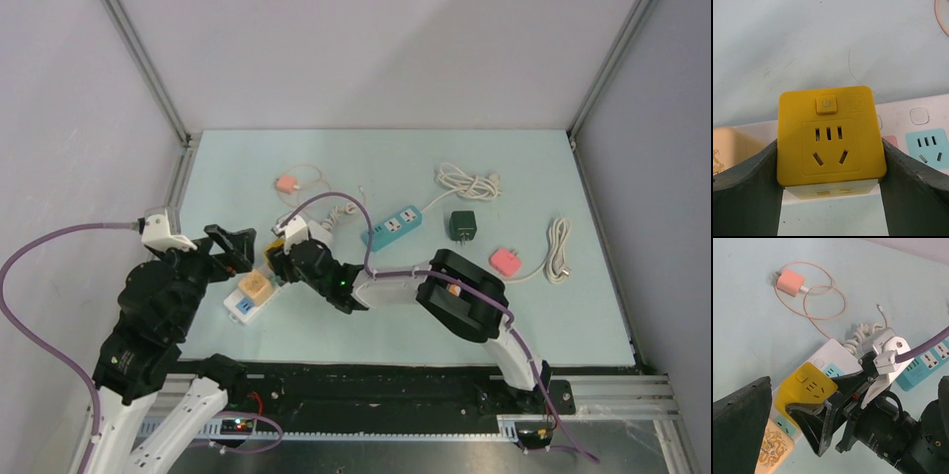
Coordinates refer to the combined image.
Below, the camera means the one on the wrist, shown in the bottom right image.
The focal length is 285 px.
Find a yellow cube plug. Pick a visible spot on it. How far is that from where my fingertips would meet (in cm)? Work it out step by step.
Where the fingertips would meet: at (854, 384), depth ≈ 14.9 cm
Yellow cube plug: at (807, 384), depth ≈ 37.8 cm
Ahead = object depth - fingertip depth = 37.8 - 14.9 = 22.9 cm
Right of the fingertips ≈ -6.5 cm
Down from the fingertips ≈ 2.9 cm
Straight-line distance = sqrt(ahead^2 + right^2 + down^2) = sqrt(22.9^2 + (-6.5)^2 + 2.9^2) = 24.0 cm
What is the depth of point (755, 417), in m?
0.125
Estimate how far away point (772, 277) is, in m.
0.571
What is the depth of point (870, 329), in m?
0.593
